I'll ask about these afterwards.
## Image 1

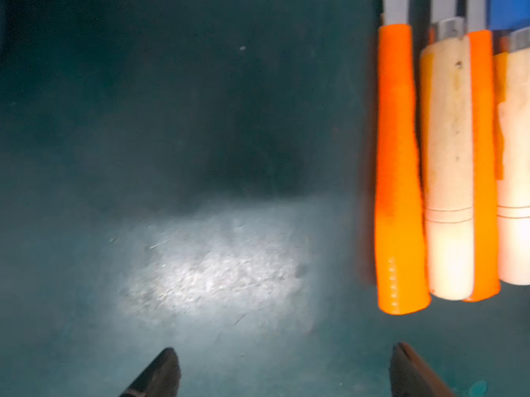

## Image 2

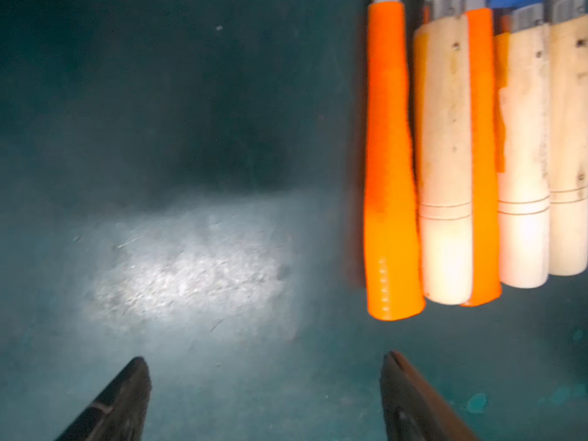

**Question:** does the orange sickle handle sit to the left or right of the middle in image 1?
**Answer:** right

